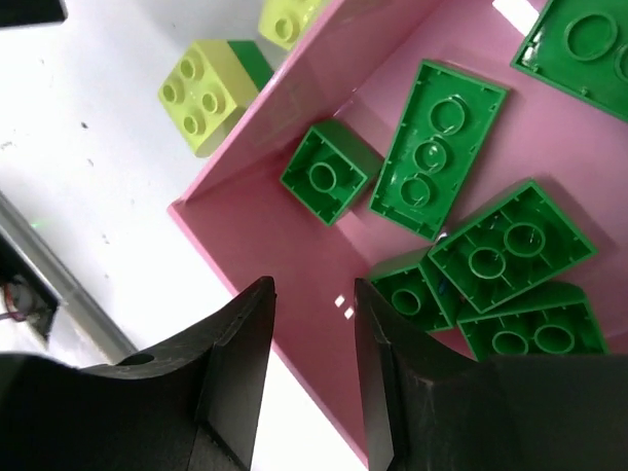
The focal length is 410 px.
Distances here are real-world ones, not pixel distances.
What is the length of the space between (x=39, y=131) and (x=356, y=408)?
0.313 m

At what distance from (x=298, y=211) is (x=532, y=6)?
0.381 feet

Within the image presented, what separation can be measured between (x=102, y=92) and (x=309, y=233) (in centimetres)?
17.7

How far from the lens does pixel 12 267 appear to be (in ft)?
1.397

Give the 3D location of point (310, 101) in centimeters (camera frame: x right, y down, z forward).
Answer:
(-0.1, -4.7, 14.0)

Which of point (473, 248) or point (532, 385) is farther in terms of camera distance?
point (473, 248)

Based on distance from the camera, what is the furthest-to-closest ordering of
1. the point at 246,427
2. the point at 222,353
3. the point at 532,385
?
the point at 246,427 → the point at 222,353 → the point at 532,385

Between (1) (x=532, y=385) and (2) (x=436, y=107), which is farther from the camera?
(2) (x=436, y=107)

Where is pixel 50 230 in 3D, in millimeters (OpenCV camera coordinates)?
(-237, -4, 368)

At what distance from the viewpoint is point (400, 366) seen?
68 millimetres

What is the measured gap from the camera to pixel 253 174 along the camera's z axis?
0.171 m

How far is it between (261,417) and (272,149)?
232 millimetres

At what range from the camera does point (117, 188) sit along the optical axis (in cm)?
29.1

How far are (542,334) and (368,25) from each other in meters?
0.123

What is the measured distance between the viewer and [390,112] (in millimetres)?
164

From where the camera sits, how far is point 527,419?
3.0 cm

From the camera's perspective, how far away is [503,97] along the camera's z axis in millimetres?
131

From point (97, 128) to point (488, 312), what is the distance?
0.875ft

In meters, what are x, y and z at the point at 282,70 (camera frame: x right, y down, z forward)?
(-0.008, -0.044, 0.107)

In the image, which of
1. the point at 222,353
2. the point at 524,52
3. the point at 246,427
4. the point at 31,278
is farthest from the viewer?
the point at 31,278

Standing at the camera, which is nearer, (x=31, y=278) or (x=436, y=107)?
(x=436, y=107)

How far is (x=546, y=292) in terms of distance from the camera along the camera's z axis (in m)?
0.146

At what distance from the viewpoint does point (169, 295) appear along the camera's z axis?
1.019 ft
